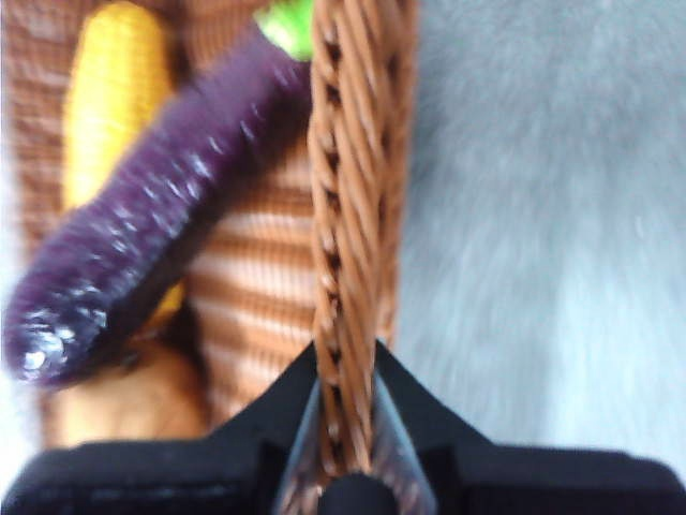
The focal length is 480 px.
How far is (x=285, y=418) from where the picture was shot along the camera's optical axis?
0.09 m

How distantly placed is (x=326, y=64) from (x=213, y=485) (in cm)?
7.7

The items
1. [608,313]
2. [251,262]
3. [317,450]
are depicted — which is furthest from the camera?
[251,262]

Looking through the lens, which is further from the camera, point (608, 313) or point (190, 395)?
point (190, 395)

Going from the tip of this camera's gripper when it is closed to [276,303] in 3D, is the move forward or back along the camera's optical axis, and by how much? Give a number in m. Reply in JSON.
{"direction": "forward", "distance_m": 0.051}

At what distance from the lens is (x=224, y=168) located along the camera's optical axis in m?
0.16

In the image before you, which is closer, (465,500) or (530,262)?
(465,500)

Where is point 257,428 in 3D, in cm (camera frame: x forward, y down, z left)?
(8.4, 3.0, 1.6)

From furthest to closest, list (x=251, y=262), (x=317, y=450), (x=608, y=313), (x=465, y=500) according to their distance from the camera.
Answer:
(x=251, y=262) → (x=608, y=313) → (x=317, y=450) → (x=465, y=500)

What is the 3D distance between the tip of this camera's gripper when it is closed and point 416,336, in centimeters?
6.5

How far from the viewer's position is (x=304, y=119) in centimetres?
16.5

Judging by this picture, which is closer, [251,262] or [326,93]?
[326,93]

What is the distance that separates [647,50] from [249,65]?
119 mm

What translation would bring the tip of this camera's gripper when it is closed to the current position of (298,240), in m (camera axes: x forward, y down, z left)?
(0.043, -0.031, 0.019)

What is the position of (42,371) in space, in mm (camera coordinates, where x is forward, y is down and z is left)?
(152, 36, 97)

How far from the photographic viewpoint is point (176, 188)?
0.509 feet

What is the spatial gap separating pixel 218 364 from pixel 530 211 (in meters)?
0.14

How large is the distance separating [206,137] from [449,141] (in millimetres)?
84

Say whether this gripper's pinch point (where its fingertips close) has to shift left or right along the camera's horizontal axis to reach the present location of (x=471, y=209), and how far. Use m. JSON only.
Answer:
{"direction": "right", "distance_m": 0.043}

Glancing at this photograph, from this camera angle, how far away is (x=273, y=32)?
0.492ft

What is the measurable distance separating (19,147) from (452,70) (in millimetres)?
190

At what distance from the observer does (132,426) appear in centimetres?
17.4

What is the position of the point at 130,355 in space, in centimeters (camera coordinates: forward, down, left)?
(18.5, 3.8, 8.4)

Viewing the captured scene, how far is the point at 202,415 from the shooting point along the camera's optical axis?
19.4cm

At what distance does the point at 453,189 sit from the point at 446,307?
45 millimetres

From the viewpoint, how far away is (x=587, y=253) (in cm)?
15.8

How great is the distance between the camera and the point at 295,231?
0.18 metres
